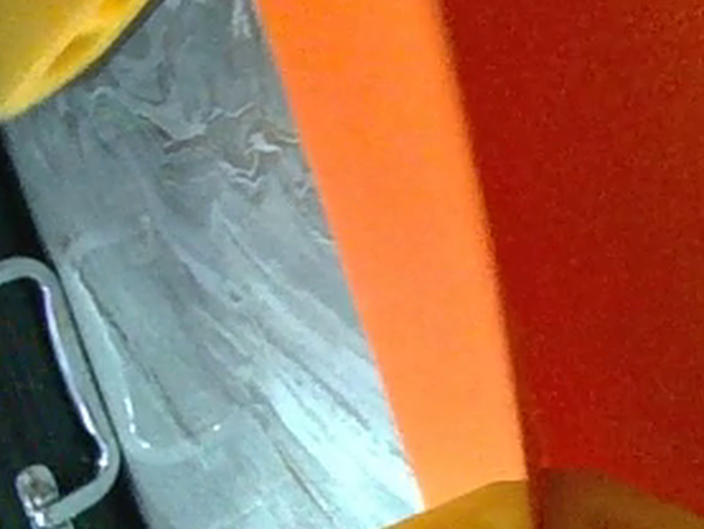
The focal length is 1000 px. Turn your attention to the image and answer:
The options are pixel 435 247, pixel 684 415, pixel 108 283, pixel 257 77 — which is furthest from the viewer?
pixel 108 283

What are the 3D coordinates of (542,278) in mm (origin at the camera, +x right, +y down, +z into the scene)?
(18, 1, 95)

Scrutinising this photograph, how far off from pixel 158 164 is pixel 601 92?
0.168m

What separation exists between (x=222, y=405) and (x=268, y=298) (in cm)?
7.1

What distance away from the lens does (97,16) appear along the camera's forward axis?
14.4 cm

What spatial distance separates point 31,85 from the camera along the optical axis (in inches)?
5.91

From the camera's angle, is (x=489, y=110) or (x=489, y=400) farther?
(x=489, y=400)

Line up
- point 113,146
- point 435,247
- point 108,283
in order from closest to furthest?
1. point 435,247
2. point 113,146
3. point 108,283

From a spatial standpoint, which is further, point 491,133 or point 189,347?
point 189,347

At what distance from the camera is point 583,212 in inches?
3.47

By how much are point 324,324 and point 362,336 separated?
0.050ft

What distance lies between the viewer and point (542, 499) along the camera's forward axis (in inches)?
3.36

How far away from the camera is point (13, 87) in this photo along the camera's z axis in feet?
0.477

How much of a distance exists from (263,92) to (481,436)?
2.68 inches

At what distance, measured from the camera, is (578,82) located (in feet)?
0.273

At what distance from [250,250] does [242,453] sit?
8.2 cm

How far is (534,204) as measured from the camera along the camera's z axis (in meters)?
0.092

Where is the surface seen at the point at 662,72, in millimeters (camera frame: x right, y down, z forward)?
(25, -15, 76)

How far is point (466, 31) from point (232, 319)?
14.7cm

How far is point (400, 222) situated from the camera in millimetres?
130

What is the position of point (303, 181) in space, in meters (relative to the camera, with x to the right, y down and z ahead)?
(-0.007, -0.014, 0.164)

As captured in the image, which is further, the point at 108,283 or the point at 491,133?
the point at 108,283

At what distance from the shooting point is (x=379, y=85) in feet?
0.388
